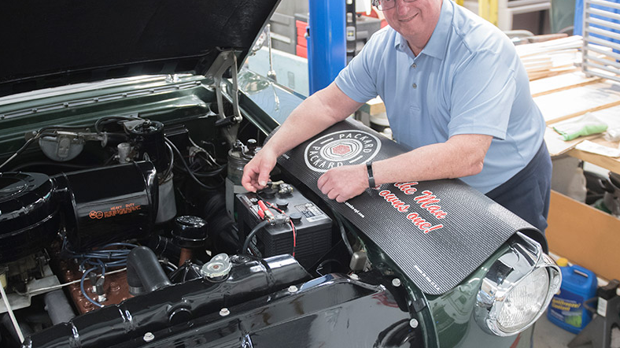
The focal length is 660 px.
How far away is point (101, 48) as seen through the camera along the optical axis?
181 cm

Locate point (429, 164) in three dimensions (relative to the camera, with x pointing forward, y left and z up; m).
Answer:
(1.77, -0.32, 0.03)

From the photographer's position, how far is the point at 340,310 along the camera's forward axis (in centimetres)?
137

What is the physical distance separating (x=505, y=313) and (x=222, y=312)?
59cm

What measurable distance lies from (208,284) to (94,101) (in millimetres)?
1064

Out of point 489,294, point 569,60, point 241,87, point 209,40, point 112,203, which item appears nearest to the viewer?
point 489,294

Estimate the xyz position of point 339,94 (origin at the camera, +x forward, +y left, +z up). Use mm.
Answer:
(2172, -96, 256)

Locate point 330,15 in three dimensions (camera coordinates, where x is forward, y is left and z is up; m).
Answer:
(2.84, -0.08, 0.67)

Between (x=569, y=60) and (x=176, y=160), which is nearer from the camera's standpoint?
(x=176, y=160)

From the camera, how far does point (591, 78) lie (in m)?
3.30

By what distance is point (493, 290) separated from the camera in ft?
4.49

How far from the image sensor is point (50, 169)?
1.94 meters

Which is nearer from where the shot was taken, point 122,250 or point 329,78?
point 122,250

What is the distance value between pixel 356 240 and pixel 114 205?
609 mm

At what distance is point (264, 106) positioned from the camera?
236 centimetres

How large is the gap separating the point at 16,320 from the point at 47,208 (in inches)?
12.0

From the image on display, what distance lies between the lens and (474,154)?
1.84m

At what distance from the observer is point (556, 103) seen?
295 centimetres

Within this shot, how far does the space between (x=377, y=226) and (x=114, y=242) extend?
0.67 metres

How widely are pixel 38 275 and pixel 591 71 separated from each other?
2732 millimetres

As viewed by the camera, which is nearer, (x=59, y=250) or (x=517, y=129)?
(x=59, y=250)

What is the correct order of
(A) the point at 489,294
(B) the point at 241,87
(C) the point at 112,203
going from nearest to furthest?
1. (A) the point at 489,294
2. (C) the point at 112,203
3. (B) the point at 241,87

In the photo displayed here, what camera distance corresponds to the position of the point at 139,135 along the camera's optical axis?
1830 millimetres
